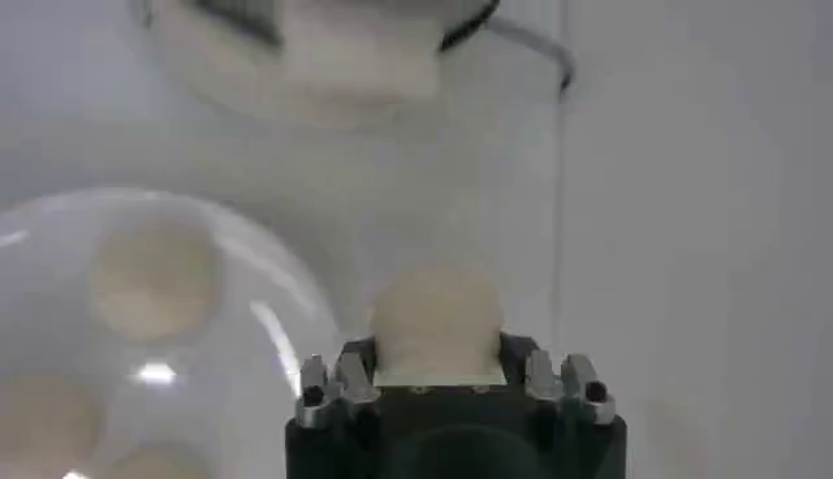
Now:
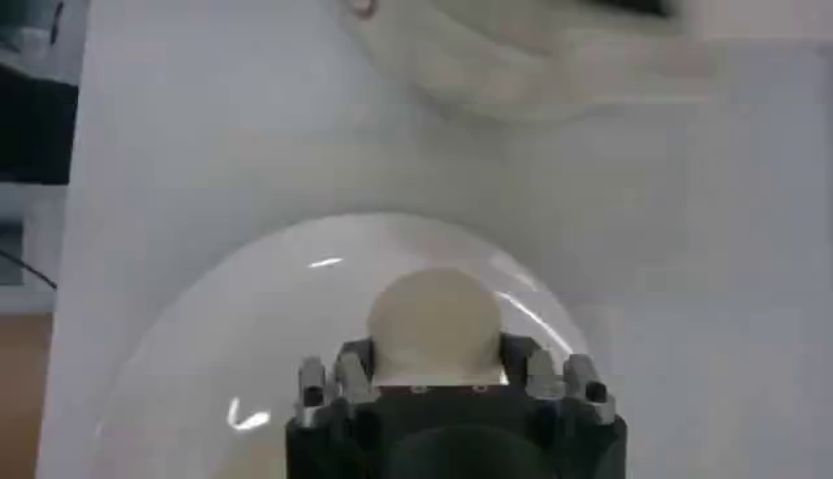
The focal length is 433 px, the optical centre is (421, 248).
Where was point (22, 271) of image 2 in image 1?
out of view
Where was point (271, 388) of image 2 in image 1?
[18, 332]
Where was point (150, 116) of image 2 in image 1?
out of view
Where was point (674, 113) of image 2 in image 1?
[424, 137]
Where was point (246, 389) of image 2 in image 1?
out of view
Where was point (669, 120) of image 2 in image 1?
[419, 141]
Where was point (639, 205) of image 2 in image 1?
[387, 205]
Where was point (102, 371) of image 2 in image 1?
out of view
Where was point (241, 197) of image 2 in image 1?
[5, 162]
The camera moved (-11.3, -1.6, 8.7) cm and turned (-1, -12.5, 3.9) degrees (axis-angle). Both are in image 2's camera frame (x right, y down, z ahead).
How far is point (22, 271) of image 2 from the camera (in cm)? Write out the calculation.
Same point in image 1: out of view, so can't triangulate
Estimated depth ≈ 71.3 cm
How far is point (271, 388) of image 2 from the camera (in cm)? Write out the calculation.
Same point in image 1: (18, 332)
Lens distortion: small
Without the rotation = (18, 332) rotated by (1, 12.5, -3.9) degrees = (172, 332)
Parallax in x = 172 − 271 = -99 px
Pixels from centre = 172 − 421 = -249 px
Depth = (focal length × move right − pixels from centre × move ahead) / parallax = (433 × (-11.3) − (-249) × 8.7) / (-99) = (-4892.9 − (-2166.3)) / (-99) = -2726.6 / (-99) = 27.5 cm
